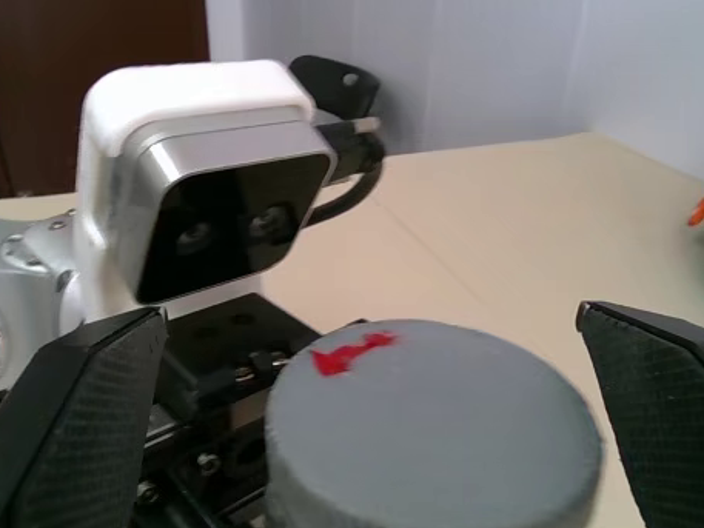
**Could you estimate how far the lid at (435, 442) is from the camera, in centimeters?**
~7.9 cm.

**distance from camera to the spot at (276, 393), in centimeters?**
~9.2 cm.

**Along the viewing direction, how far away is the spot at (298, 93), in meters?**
~0.127 m.

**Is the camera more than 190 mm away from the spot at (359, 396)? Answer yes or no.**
No.

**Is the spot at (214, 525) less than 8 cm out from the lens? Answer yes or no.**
No.

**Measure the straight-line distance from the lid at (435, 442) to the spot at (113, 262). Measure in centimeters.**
~8.5 cm.

